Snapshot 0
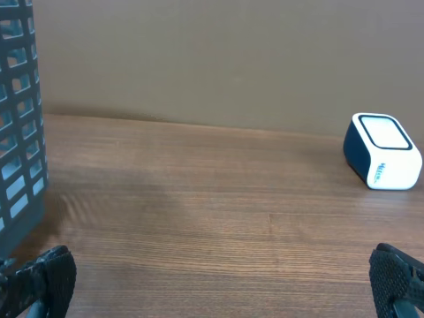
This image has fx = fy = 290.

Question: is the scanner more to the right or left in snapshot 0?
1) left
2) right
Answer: 2) right

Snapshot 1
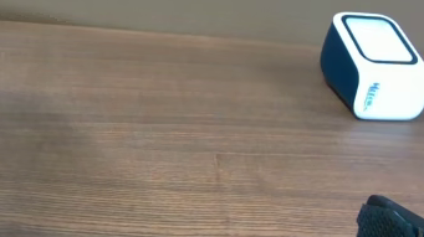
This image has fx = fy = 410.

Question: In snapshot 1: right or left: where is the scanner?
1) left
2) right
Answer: 2) right

